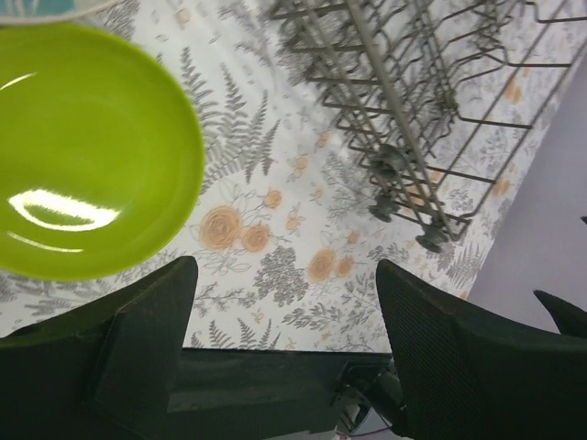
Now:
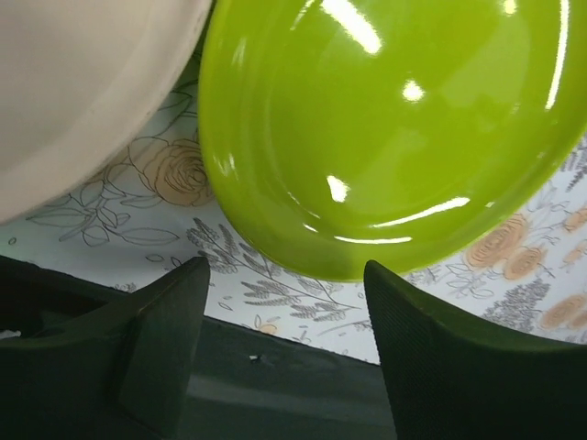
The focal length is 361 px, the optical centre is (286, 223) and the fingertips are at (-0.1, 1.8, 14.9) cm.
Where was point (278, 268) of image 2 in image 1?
[49, 285]
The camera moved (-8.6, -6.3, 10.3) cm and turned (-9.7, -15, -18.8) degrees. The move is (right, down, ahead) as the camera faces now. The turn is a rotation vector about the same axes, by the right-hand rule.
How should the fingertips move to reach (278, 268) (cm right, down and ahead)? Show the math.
In image 1: (49, 285)
Lens distortion: small
Without the rotation = (49, 285) rotated by (9.7, 15, 18.8) degrees = (168, 165)
Parallax in x = 168 - 278 = -110 px
Pixels from centre = 168 - 286 = -118 px
Depth = (focal length · move right - pixels from centre · move ahead) / parallax = (361 · (-8.6) - (-118) · 10.3) / (-110) = (-3104.6 - (-1215.4)) / (-110) = -1889.2 / (-110) = 17.2 cm
Right of the camera = (x - centre x) · depth / focal length = (278 - 286) · 17.2 / 361 = -0.4 cm
Down from the camera = (y - centre y) · depth / focal length = (268 - 223) · 17.2 / 361 = 2.1 cm
From the fingertips = (right, down, depth) - fingertips = (-0.4, 2.1, 17.2) - (-0.1, 1.8, 14.9) = (-0.3, 0.3, 2.3) cm
Between the fingers? no
